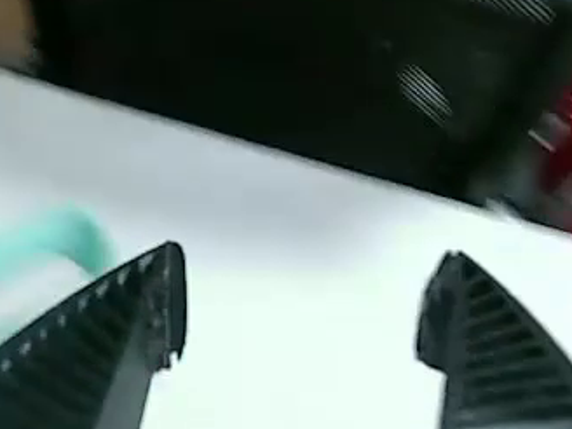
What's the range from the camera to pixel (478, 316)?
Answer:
0.116 meters
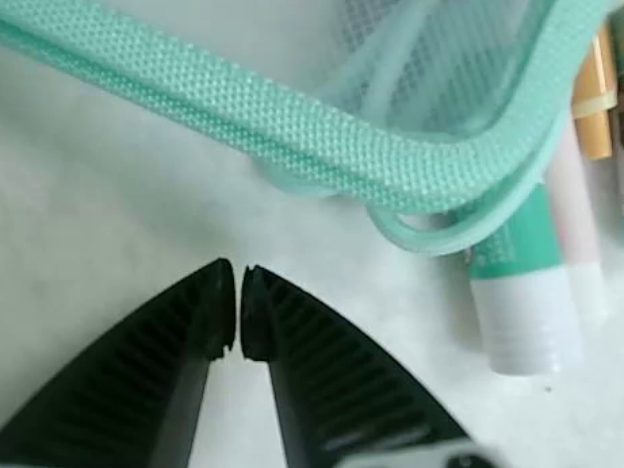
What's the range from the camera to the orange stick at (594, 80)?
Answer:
0.149 meters
